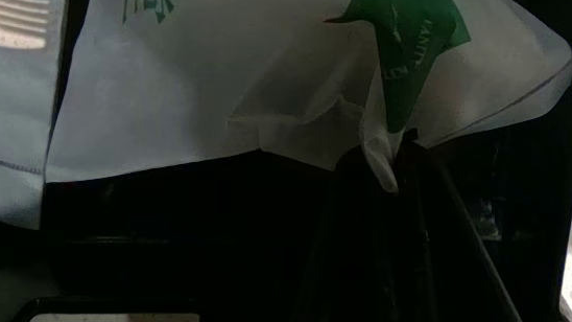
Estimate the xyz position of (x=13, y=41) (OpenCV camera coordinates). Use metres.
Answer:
(-0.064, -0.028, 0.164)

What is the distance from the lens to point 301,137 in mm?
149

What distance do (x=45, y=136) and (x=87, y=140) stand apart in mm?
14

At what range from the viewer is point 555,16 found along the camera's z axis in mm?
147

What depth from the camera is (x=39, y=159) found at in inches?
6.95

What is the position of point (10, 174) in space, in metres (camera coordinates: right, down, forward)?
(-0.070, 0.003, 0.179)

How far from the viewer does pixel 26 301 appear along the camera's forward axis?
0.163 meters

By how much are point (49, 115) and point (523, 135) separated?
0.115 meters

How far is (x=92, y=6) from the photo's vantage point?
0.154 meters

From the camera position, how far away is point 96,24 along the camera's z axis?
6.09 inches

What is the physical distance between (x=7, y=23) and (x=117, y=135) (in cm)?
3.5

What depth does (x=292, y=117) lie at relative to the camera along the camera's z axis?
147 millimetres

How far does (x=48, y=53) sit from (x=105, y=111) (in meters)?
0.020

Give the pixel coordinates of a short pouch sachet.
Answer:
[247, 21]

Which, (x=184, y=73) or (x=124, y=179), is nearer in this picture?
(x=184, y=73)

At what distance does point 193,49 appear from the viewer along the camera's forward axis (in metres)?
0.145
